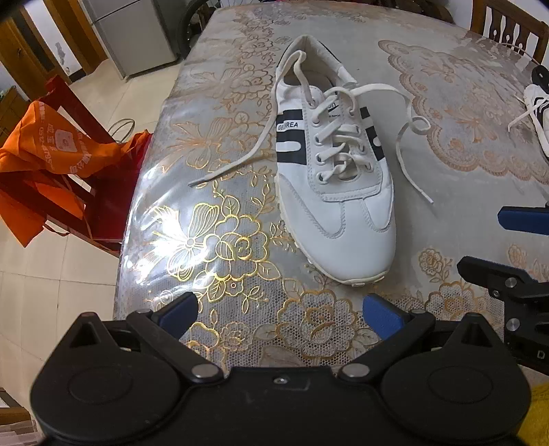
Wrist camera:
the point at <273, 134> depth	25.8 centimetres
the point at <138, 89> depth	147.8 centimetres
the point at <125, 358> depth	5.8 centimetres
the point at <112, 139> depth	68.8 centimetres
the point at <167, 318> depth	10.2 centimetres
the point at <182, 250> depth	21.7 centimetres
